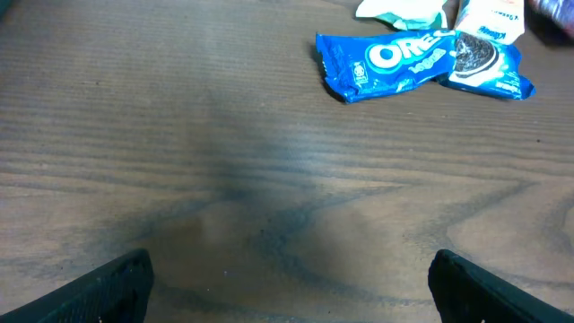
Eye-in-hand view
<question>Is pixel (275, 196) nearer the camera than pixel (112, 310) is?
Options: No | Yes</question>
<answer>No</answer>
<question>Estimate the camera's range to pixel (328, 244).
Options: 17.9 cm | 10.5 cm | 30.4 cm</question>
<answer>17.9 cm</answer>
<question>Camera distance of pixel (321, 161)?
Options: 70.2 cm | 10.8 cm | 37.7 cm | 20.2 cm</question>
<answer>20.2 cm</answer>
<question>Pixel (441, 309) is how far from the camera?
Options: 5.4 cm | 14.6 cm | 8.9 cm</question>
<answer>8.9 cm</answer>
<question>what depth is pixel (37, 208) at
Options: 10.2 cm | 15.9 cm</question>
<answer>15.9 cm</answer>
<question>Checking: how far is pixel (210, 287) from my camera right now?
Options: 15.8 cm | 9.1 cm</question>
<answer>15.8 cm</answer>
